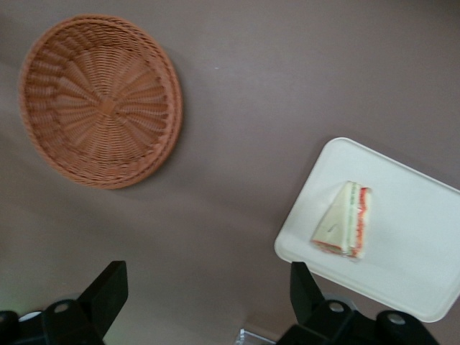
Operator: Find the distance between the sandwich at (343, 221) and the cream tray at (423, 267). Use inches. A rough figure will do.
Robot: Around 7in.
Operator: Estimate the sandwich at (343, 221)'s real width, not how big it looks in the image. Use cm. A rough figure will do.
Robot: I'd put it at 8cm.
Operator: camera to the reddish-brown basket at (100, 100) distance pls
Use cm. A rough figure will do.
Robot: Roughly 52cm from the viewpoint.
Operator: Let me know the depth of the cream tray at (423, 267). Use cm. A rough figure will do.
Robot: Around 55cm.
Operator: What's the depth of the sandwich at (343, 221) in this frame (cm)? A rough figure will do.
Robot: It's roughly 54cm from the lens.
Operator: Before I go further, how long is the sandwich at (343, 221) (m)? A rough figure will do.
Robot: Looks like 0.15m.
